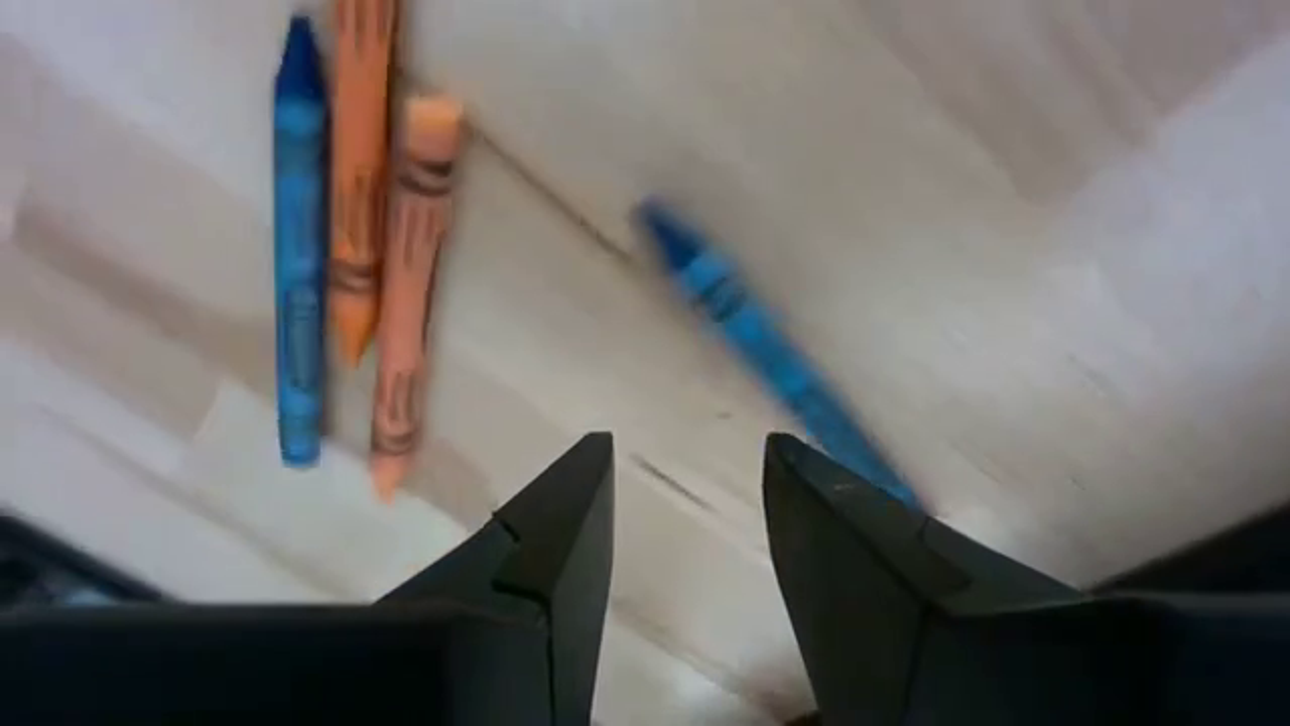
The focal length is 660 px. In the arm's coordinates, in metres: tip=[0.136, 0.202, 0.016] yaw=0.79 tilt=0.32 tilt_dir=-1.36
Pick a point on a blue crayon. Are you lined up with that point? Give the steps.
Blue crayon: pixel (777, 361)
Going straight down, the gripper lands at: (715, 394)
Offset right in the picture: about 0.011 m
Offset up in the picture: about 0.009 m
Picture right, in the arm's axes = (cos(yaw), sin(yaw)) = (cos(0.79), sin(0.79)) = (0.704, 0.710)
Picture up, in the arm's axes = (-sin(yaw), cos(yaw)) = (-0.710, 0.704)
Move = offset right * picture right + offset up * picture up = 0.011 * (0.704, 0.710) + 0.009 * (-0.710, 0.704) = (0.001, 0.014) m
New position = tip + move = (0.136, 0.202) + (0.001, 0.014) = (0.137, 0.216) m
Length of the move = sqrt(0.001^2 + 0.014^2) = 0.014 m
Lined up (within 0.02 m)? 0.014 < 0.02, so yes
